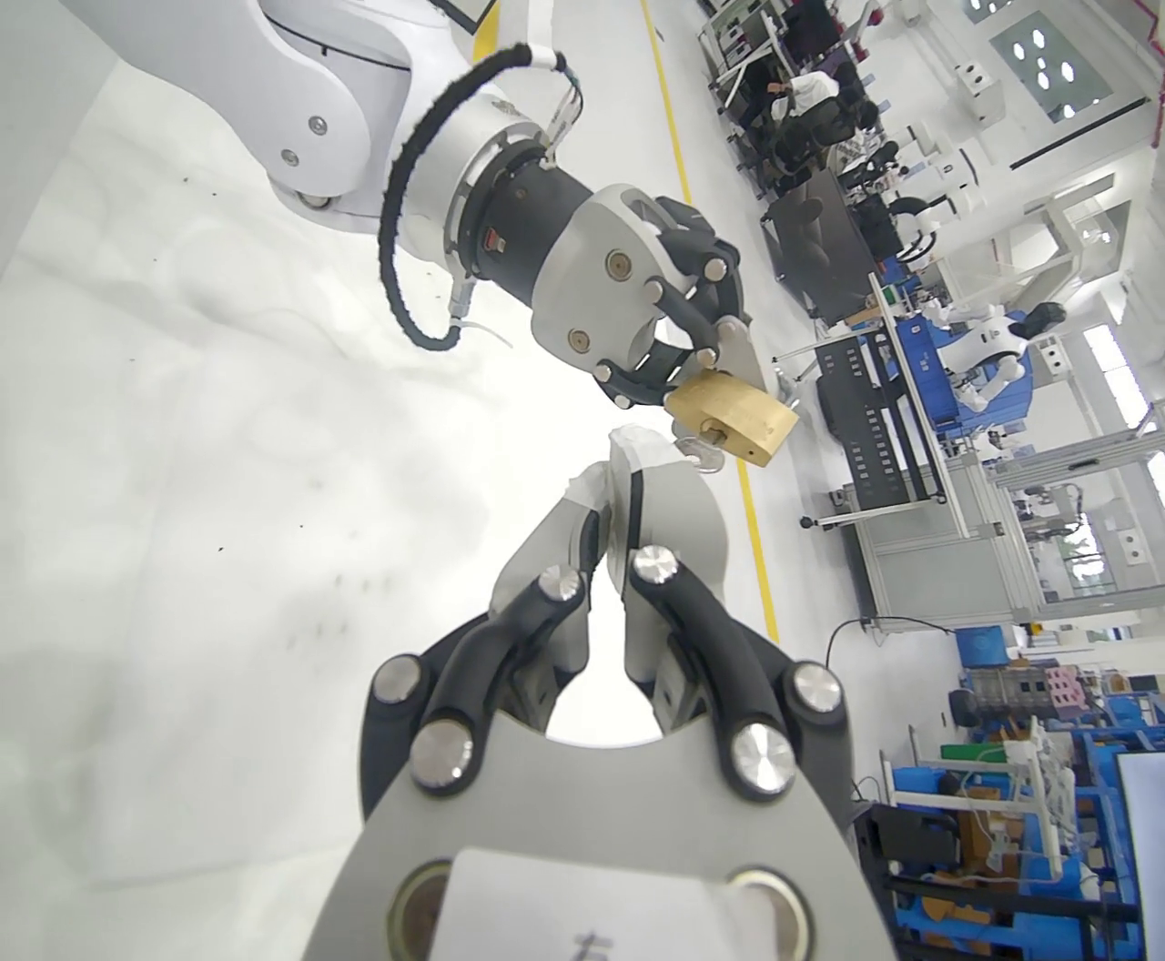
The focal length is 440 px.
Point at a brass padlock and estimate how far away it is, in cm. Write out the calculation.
Position in the image: (725, 411)
Edges: (680, 386), (782, 442)
Apparent size = √((782 − 680)² + (442 − 386)²) = 116 px
Real size ≈ 4.8 cm
Depth = focal length × real size ÷ apparent size = 440 × 4.8 ÷ 116 = 18.2 cm
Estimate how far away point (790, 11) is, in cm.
376.4
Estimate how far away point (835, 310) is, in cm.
426.1
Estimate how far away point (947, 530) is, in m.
2.408
